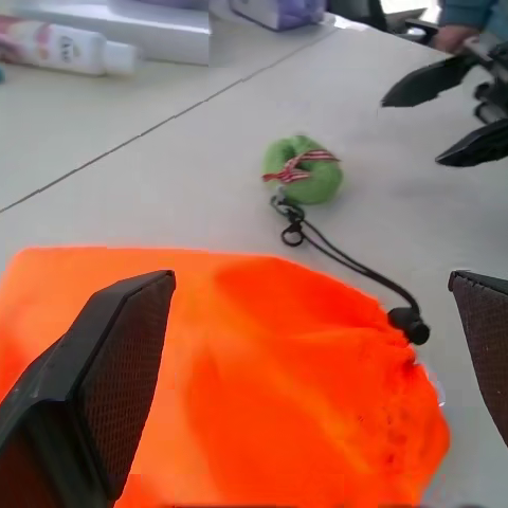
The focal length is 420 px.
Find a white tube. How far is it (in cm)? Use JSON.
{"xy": [8, 39], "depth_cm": 37.0}
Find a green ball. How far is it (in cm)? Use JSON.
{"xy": [316, 189], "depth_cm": 29.3}
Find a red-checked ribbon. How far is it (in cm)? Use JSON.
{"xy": [291, 175], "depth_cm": 29.1}
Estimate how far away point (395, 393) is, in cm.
16.9
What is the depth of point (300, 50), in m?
0.524
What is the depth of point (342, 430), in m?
0.158
